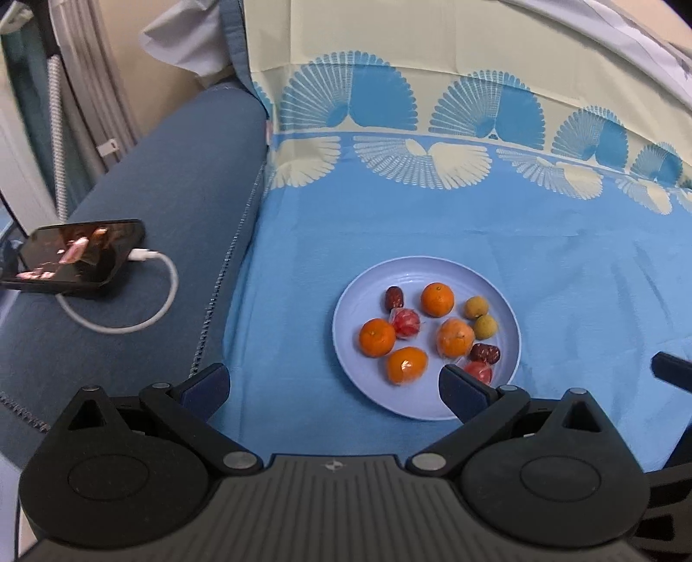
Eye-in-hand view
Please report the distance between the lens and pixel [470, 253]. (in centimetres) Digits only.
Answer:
41.8
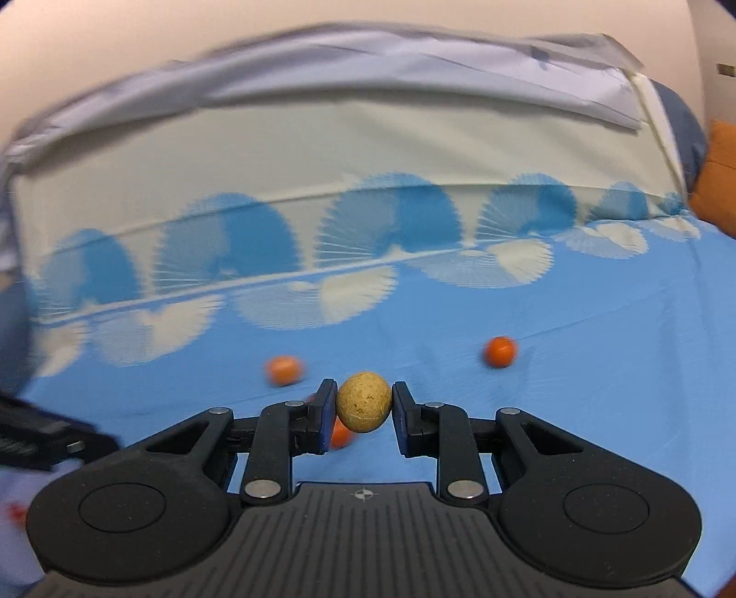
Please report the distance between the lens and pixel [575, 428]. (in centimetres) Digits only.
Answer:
26.6
